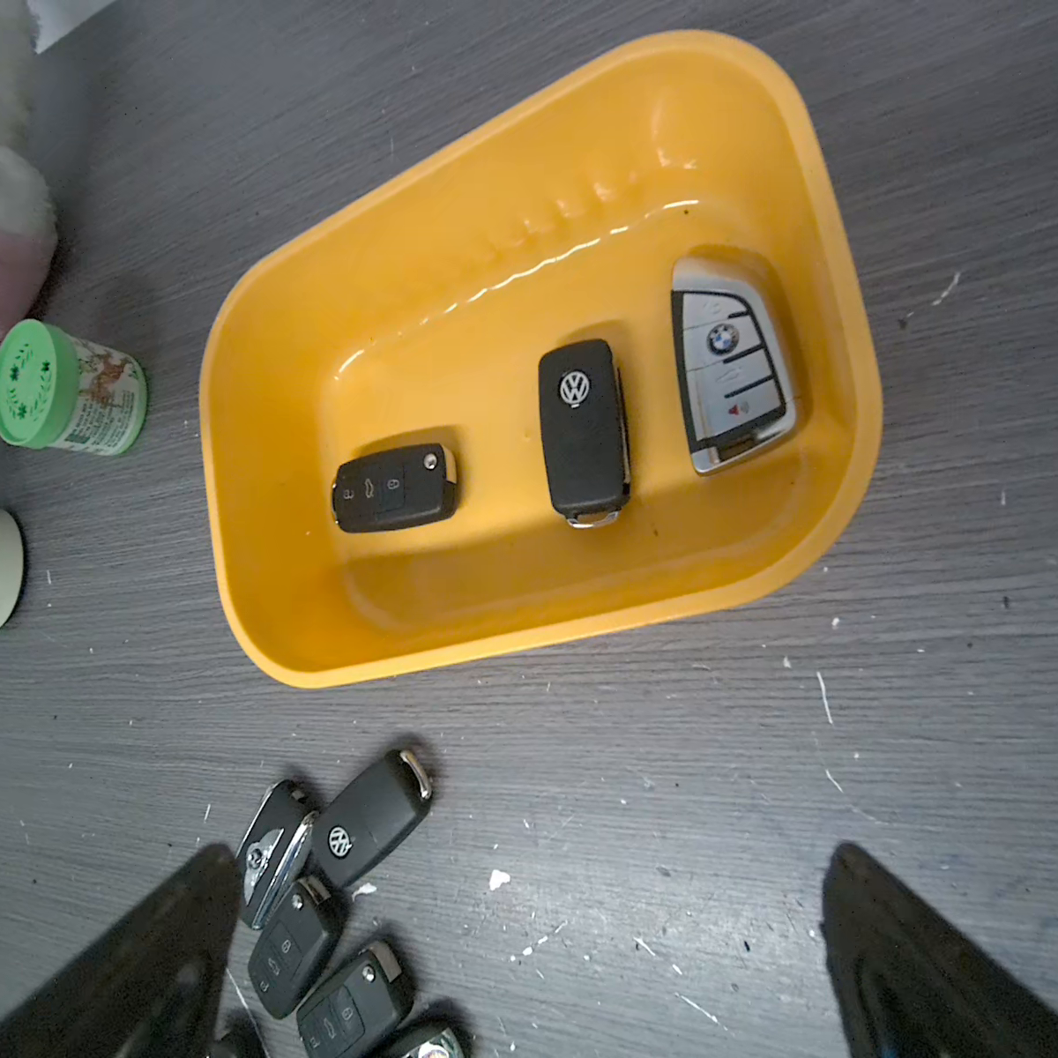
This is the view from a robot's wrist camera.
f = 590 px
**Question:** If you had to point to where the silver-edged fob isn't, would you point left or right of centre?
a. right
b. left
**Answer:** b

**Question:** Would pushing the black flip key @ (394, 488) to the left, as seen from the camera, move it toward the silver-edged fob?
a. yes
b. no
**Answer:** b

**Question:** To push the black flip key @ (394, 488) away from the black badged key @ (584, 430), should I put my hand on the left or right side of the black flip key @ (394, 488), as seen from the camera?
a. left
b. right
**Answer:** b

